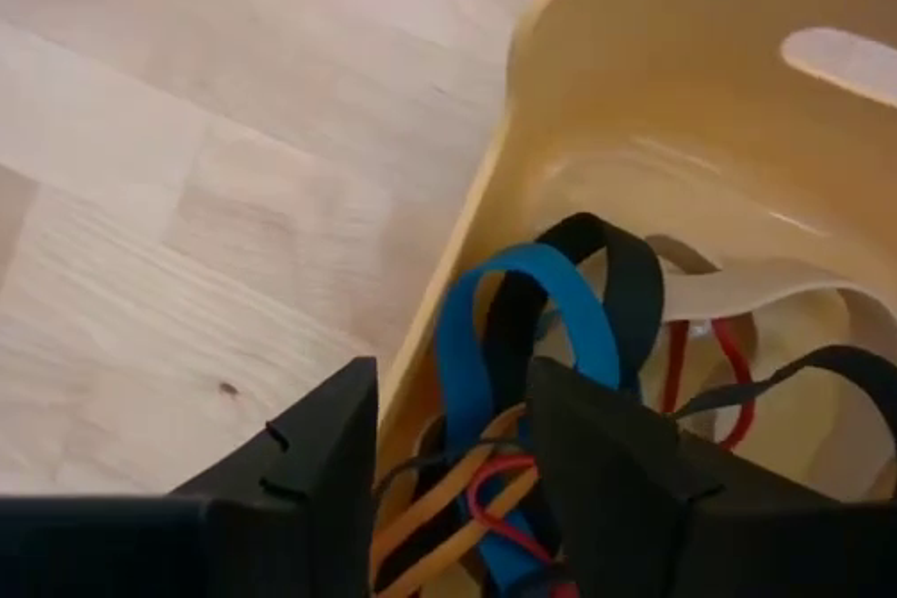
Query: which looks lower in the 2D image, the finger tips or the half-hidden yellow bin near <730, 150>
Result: In the 2D image, the finger tips appear lower than the half-hidden yellow bin near <730, 150>.
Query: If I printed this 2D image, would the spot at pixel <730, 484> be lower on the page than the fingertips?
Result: Yes.
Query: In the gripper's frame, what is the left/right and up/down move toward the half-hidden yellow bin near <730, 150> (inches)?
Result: It's 3.1 inches to the right and 1.3 inches up.
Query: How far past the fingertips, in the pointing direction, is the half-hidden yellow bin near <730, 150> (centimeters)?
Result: About 6.0 centimeters.
